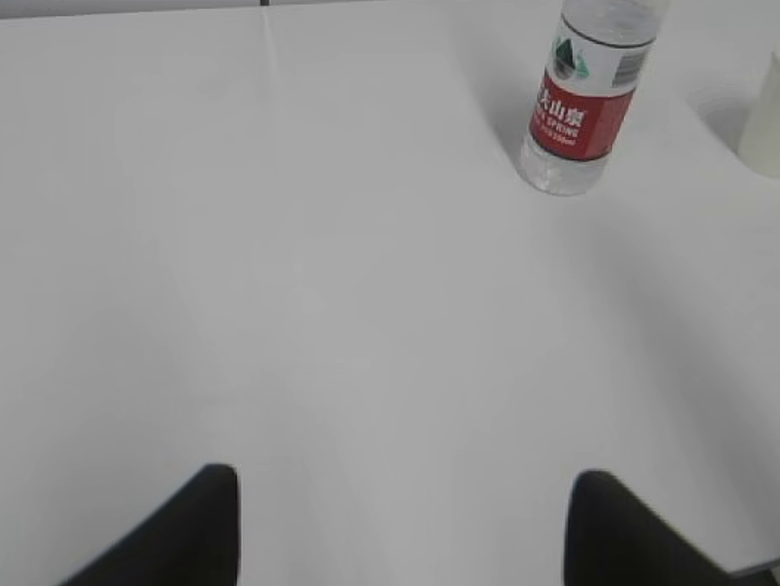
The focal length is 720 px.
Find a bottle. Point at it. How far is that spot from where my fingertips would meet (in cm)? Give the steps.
Where the fingertips would meet: at (411, 500), depth ≈ 12.0 cm
Bottle: at (611, 18), depth ≈ 43.1 cm
Ahead = object depth - fingertip depth = 43.1 - 12.0 = 31.1 cm
Right of the fingertips ≈ 12.4 cm
Down from the fingertips ≈ -20.4 cm
Straight-line distance = √(ahead² + right² + down²) = √(31.1² + 12.4² + (-20.4)²) = 39.2 cm
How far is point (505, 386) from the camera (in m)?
0.394
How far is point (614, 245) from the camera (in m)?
0.483
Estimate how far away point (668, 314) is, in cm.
44.4
